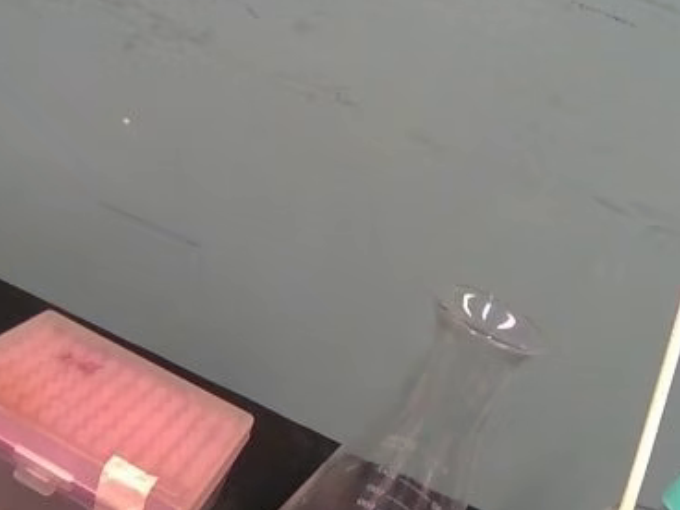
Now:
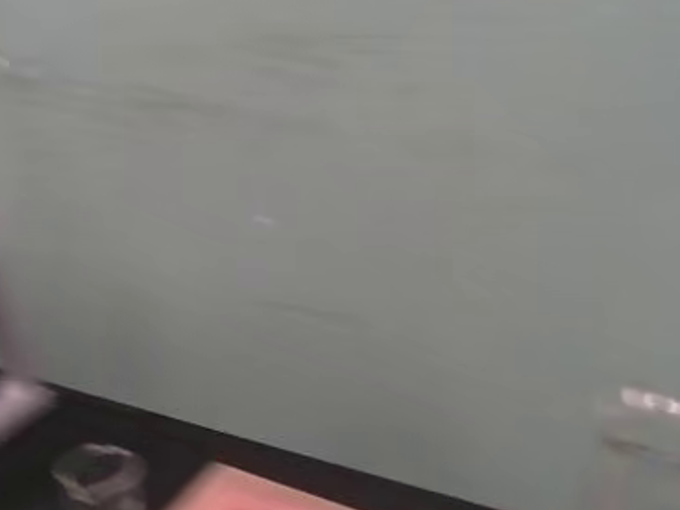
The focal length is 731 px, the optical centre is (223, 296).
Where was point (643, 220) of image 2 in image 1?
[472, 207]
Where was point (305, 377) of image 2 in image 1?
[129, 290]
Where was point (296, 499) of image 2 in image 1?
[122, 355]
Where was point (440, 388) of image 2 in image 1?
[256, 326]
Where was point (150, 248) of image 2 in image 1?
[0, 120]
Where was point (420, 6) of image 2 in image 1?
out of view
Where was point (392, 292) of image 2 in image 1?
[235, 223]
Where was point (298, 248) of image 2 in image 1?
[155, 157]
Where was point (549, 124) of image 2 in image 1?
[418, 97]
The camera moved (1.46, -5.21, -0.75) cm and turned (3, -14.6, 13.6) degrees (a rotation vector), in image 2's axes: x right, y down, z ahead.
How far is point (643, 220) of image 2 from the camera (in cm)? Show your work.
Match in image 1: (472, 207)
Lens distortion: small
Without the rotation = (472, 207) rotated by (-3, 14.6, -13.6) degrees = (672, 150)
Shift in y = 150 - 220 = -70 px
Pixels from centre = 150 - 296 = -146 px
Depth = (focal length * move down - pixels from centre * move ahead) / shift = (731 * (-5.21) - (-146) * (-0.75)) / (-70) = (-3808.51 - 109.5) / (-70) = -3918.01 / (-70) = 56.0 cm
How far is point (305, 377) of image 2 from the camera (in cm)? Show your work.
Match in image 1: (129, 290)
Lens distortion: small
Without the rotation = (129, 290) rotated by (-3, 14.6, -13.6) degrees = (320, 328)
Shift in y = 328 - 377 = -49 px
Pixels from centre = 328 - 296 = 32 px
Depth = (focal length * move down - pixels from centre * move ahead) / shift = (731 * (-5.21) - 32 * (-0.75)) / (-49) = (-3808.51 - (-24)) / (-49) = -3784.51 / (-49) = 77.2 cm
